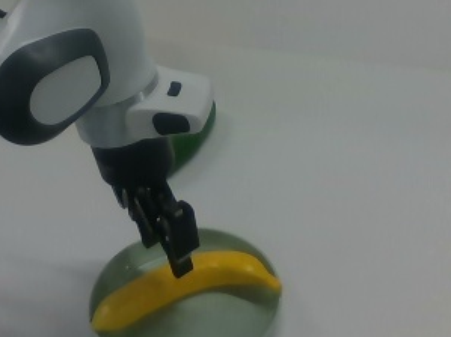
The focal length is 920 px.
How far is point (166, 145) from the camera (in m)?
0.848
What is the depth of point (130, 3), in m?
0.771
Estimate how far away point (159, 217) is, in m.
0.878
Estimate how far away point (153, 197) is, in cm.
85.4
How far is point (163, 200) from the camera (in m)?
0.856
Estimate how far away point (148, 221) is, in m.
0.878
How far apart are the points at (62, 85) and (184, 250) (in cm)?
24.1
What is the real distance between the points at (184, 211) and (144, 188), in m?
0.043
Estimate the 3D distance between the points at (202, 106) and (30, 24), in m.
0.174
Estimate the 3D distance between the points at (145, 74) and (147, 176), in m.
0.104
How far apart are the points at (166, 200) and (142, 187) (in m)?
0.028
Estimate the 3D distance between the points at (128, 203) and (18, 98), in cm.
24.6
